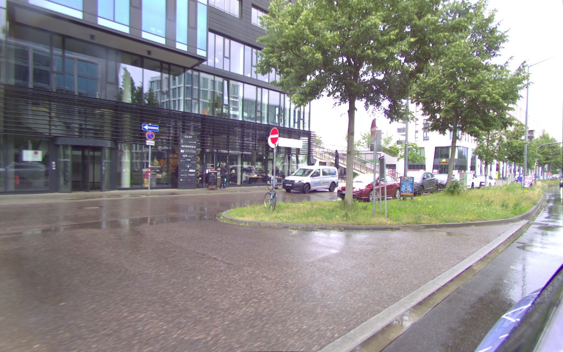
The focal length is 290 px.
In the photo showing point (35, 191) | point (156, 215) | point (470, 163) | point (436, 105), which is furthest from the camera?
point (470, 163)

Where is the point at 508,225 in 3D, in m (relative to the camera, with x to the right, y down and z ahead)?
(6.56, 1.45, 8.28)

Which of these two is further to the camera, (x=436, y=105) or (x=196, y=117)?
(x=196, y=117)

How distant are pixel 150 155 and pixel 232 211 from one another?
1467 centimetres

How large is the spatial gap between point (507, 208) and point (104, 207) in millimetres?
14442

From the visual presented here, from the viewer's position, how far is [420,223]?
7.85 metres

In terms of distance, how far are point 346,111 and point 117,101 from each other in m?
13.4

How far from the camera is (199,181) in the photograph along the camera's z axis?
20638mm

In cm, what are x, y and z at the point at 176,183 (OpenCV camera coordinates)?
(-673, 69, 1946)

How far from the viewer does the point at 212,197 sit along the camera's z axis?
48.9 feet

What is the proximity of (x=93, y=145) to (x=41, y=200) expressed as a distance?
4.40 metres

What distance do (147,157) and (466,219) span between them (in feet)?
67.8

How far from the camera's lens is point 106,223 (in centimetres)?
801

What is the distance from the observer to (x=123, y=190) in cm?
1702

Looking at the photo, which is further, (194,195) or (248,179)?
(248,179)

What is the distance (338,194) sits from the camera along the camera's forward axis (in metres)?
13.2

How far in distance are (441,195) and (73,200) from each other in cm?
1827

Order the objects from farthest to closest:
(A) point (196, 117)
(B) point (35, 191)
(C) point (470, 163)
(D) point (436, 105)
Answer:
(C) point (470, 163), (A) point (196, 117), (D) point (436, 105), (B) point (35, 191)

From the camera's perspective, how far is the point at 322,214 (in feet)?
28.8

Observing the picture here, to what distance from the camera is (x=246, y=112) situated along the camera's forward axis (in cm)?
2687

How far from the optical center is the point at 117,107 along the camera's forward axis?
16945 millimetres

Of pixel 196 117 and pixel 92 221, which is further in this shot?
pixel 196 117

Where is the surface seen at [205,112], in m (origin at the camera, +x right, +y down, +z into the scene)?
(-5.30, -4.26, 21.37)
